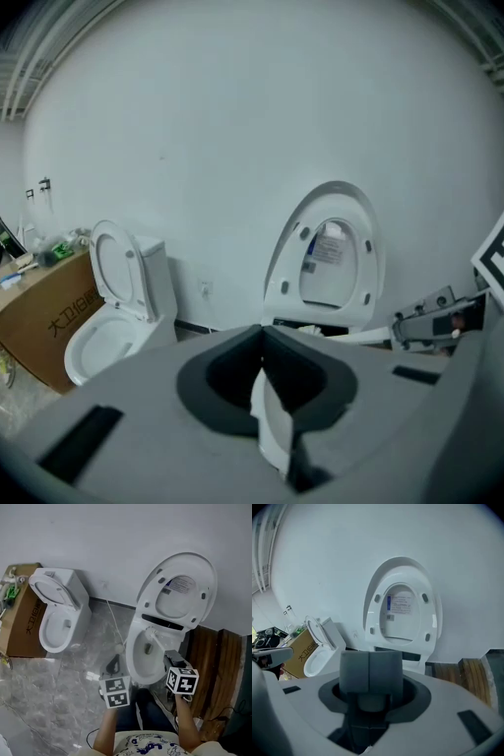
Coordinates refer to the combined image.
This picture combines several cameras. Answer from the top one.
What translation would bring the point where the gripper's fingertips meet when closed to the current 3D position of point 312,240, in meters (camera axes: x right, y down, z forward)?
(0.195, -0.093, 0.384)

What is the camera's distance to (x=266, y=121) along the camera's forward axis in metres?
0.428

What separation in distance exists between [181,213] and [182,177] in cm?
15.6

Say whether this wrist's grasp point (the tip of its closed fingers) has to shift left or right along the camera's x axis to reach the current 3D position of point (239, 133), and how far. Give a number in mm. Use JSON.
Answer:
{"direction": "left", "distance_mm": 68}

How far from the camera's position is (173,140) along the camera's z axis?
494 mm

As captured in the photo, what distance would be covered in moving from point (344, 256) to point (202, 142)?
2.274 feet

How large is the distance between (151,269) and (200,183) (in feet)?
1.268

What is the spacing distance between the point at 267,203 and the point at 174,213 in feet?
1.360

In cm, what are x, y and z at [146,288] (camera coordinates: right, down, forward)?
(-41.4, 14.4, 51.8)

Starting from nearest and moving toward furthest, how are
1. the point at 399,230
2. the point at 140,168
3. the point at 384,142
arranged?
the point at 384,142
the point at 399,230
the point at 140,168

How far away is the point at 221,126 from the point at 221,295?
766 millimetres

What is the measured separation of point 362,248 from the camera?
1.378 feet

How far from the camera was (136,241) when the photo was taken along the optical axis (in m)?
0.515

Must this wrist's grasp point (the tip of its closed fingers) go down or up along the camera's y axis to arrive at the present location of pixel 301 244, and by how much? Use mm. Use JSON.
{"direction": "up", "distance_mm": 77}

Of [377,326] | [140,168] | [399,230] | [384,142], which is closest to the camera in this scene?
[384,142]

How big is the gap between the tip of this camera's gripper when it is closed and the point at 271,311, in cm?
38.7

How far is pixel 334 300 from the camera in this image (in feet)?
1.680

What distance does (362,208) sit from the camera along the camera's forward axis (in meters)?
0.443

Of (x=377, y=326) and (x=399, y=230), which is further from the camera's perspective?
(x=377, y=326)

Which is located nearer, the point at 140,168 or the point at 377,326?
the point at 140,168

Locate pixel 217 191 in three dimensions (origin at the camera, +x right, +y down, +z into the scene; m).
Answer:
(-0.136, -0.239, 0.560)

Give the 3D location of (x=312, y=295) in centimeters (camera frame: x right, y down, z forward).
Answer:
(22.8, 16.4, 52.4)

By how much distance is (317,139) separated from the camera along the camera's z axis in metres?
0.424

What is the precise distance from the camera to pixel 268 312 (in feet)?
1.544

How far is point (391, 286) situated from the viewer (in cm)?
59.5

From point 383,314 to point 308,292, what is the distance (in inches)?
25.73

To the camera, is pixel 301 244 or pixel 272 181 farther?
pixel 272 181
